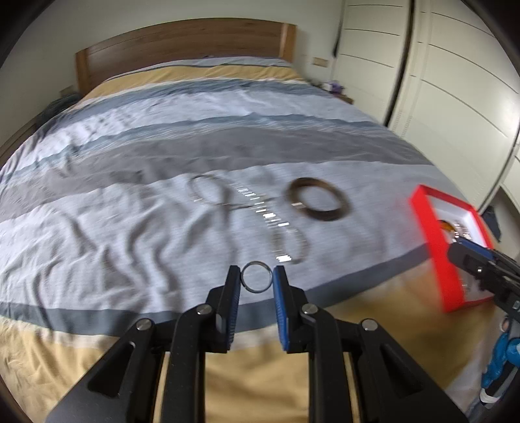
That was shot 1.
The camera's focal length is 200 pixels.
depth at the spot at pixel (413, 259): 19.0 cm
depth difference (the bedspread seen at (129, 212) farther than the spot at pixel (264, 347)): 7.2 cm
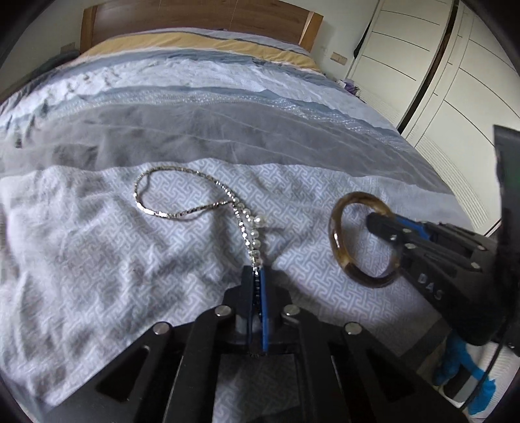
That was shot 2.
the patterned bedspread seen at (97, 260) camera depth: 8.6 cm
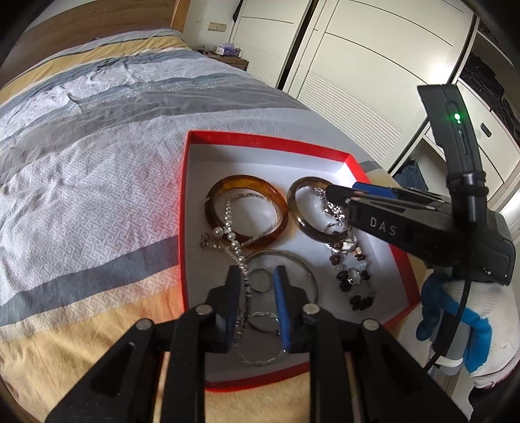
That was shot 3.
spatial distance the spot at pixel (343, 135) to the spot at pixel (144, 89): 44.4 cm
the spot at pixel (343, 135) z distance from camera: 38.8 cm
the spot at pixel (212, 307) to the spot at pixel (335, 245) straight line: 14.3 cm
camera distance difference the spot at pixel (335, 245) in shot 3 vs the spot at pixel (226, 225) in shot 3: 2.8 cm
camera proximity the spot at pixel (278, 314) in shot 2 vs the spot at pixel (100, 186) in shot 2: The spot at pixel (278, 314) in shot 2
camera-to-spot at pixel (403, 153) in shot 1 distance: 41.0 cm
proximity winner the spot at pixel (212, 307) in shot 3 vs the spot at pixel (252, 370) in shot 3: The spot at pixel (212, 307) in shot 3
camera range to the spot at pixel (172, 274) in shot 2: 9.8 cm
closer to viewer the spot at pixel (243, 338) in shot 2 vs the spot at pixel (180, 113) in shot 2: The spot at pixel (243, 338) in shot 2
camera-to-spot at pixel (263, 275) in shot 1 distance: 17.1 cm
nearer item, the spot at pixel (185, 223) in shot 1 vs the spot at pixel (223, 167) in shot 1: The spot at pixel (185, 223) in shot 1
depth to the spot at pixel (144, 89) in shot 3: 30.0 cm
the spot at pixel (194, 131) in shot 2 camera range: 18.1 cm
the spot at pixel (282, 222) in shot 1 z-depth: 21.3 cm
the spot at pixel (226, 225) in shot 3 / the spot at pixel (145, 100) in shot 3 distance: 29.2 cm
